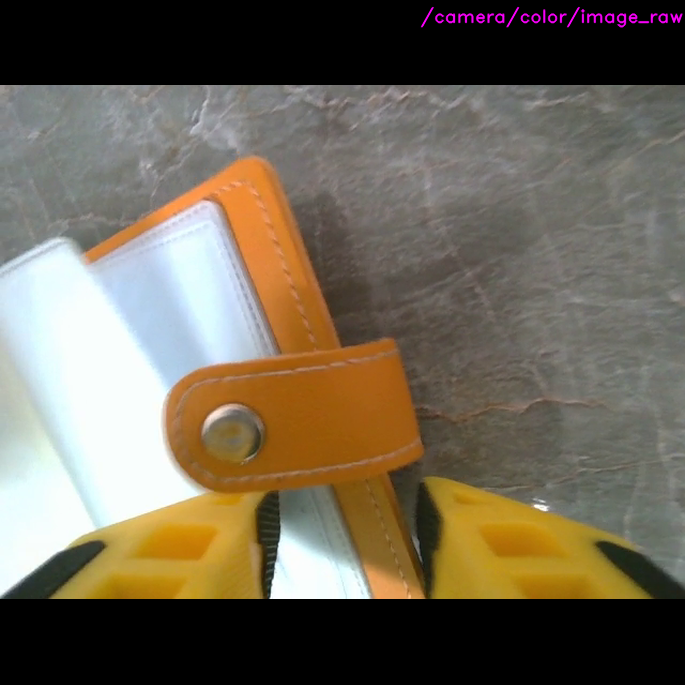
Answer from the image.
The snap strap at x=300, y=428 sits 3.2 cm from the gripper's fingertips.
